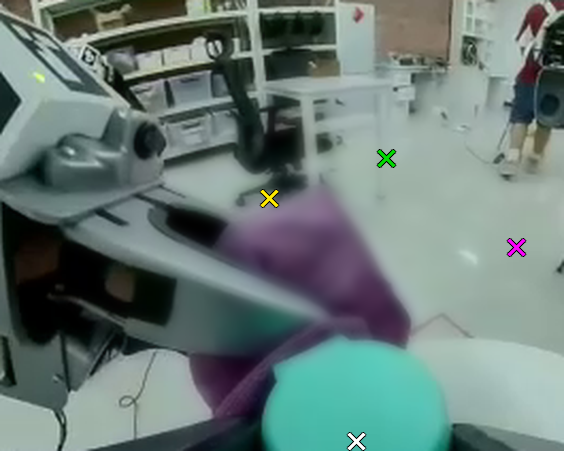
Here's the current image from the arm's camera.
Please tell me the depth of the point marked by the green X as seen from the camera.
2.96 m.

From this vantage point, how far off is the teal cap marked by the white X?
0.06 m.

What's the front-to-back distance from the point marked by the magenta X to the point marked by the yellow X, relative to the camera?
0.94 m.

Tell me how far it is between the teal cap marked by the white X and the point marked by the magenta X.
1.91 m.

